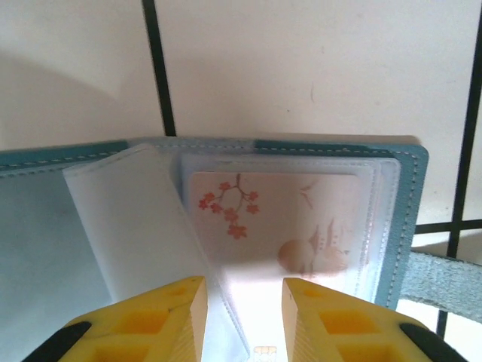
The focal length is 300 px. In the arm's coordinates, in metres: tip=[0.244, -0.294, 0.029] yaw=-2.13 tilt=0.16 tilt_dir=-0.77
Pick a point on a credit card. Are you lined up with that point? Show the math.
Credit card: pixel (279, 226)
Where the gripper would land: (242, 261)
Gap right in the image ≈ 0.013 m
Gap up in the image ≈ 0.014 m
Image right, in the arm's axes = (cos(yaw), sin(yaw)) = (cos(-2.13), sin(-2.13)) = (-0.531, -0.848)
Image up, in the arm's axes = (-sin(yaw), cos(yaw)) = (0.848, -0.531)
Move = gap right * image right + gap up * image up = 0.013 * (-0.531, -0.848) + 0.014 * (0.848, -0.531) = (0.005, -0.018) m
Goal = tip + move = (0.244, -0.294) + (0.005, -0.018) = (0.249, -0.312) m
Length of the move = sqrt(0.005^2 + (-0.018)^2) = 0.019 m
Lined up (within 0.02 m)? 0.019 < 0.02, so yes
